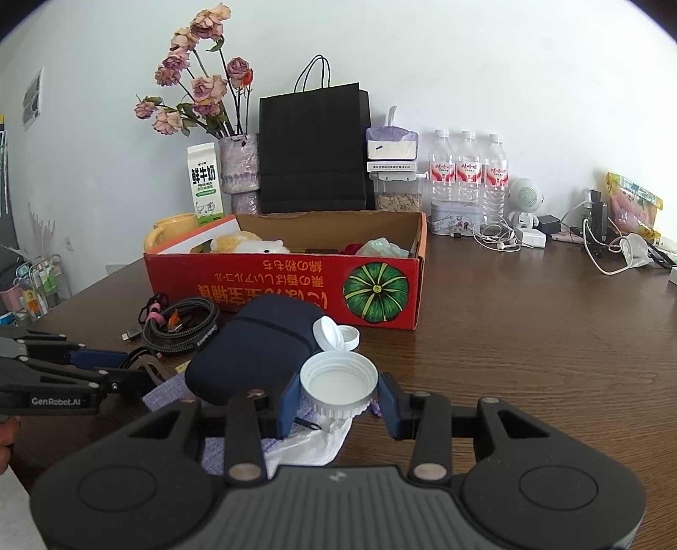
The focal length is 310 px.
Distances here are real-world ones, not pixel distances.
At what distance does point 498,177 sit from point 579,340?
0.485 m

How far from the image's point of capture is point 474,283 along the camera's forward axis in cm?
38.5

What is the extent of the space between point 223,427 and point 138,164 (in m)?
1.198

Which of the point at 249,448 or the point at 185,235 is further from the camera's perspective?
the point at 185,235

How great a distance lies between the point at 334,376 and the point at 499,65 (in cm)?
79.7

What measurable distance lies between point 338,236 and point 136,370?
37.0cm

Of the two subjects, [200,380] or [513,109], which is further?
[513,109]

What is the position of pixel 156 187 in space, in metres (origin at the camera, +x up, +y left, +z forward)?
(0.414, 0.638, 0.912)

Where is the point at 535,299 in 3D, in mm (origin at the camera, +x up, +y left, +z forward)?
(7, -244, 337)

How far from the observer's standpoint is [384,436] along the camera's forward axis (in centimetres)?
18.2

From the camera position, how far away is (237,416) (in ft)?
0.260

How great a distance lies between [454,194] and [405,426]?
660 millimetres

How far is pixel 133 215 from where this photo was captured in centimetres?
99.6

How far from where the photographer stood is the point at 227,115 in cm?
62.5

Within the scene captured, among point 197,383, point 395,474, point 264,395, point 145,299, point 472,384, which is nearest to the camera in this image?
point 395,474

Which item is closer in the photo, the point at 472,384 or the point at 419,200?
the point at 472,384

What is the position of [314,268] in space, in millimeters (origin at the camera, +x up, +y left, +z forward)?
(33, 23, 284)

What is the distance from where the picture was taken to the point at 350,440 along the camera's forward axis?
0.180 meters

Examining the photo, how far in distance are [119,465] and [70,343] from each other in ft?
0.796

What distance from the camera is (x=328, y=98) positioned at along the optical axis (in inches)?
22.58

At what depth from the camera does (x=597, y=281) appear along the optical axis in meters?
0.382

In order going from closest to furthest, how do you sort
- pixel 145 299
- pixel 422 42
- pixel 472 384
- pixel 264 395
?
pixel 264 395 → pixel 472 384 → pixel 145 299 → pixel 422 42

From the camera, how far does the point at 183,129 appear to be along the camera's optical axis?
61.8cm
